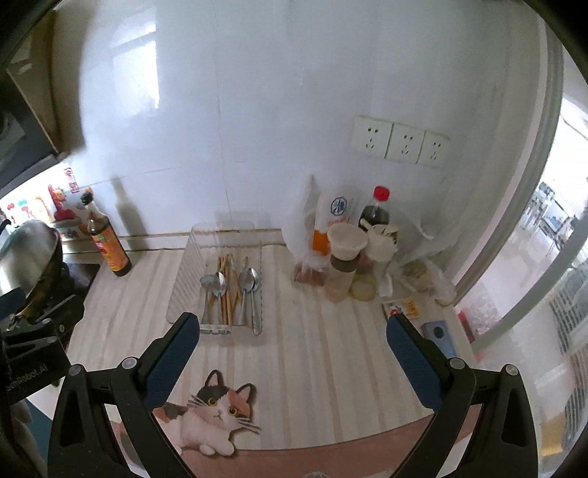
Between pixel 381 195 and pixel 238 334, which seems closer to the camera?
pixel 238 334

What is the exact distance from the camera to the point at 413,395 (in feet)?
1.11

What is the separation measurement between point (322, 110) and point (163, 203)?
0.42 metres

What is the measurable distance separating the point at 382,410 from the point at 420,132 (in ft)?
1.94

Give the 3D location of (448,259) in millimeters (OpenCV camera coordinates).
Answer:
(453, 37, 555)

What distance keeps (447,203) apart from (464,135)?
213 mm

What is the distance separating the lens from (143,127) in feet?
1.14

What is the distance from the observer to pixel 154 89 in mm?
297

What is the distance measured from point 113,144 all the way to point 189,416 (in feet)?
1.90

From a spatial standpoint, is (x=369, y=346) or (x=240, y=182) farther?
(x=240, y=182)

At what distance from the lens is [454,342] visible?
415mm

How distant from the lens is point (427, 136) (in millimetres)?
420

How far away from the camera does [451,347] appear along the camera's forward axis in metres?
0.40

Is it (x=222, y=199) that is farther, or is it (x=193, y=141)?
(x=222, y=199)

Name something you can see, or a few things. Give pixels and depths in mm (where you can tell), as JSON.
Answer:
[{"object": "clear plastic tray", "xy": [191, 242]}, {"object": "dark sauce bottle", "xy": [108, 242], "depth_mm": 416}]

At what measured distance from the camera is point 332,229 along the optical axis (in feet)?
1.39

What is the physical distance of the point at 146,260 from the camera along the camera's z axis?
537 mm

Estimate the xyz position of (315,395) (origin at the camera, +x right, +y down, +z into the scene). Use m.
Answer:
(0.038, 0.268, 0.346)
